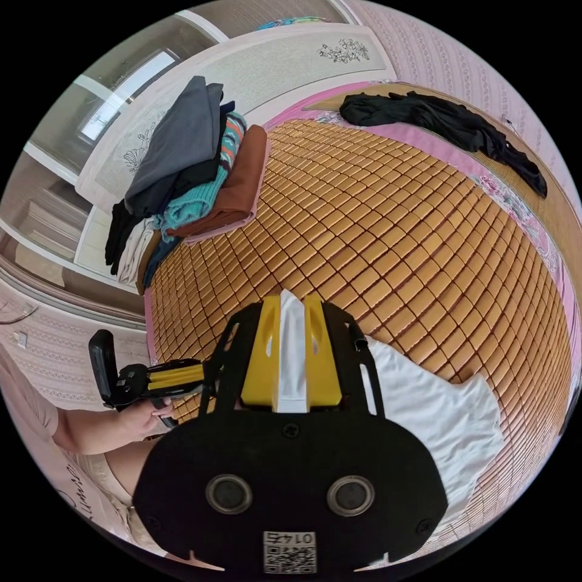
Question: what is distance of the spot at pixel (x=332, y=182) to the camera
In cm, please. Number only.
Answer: 26.6

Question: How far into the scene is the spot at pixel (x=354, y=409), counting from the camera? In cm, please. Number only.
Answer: 5.2

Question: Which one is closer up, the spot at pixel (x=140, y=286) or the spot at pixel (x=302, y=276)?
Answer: spot at pixel (x=302, y=276)

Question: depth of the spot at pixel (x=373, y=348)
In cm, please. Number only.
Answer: 17.0

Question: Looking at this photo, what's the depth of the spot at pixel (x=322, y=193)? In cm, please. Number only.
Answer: 26.7

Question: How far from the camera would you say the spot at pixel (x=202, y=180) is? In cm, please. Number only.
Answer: 21.0

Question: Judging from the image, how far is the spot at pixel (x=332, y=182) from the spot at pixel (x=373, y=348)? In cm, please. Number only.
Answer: 28.4

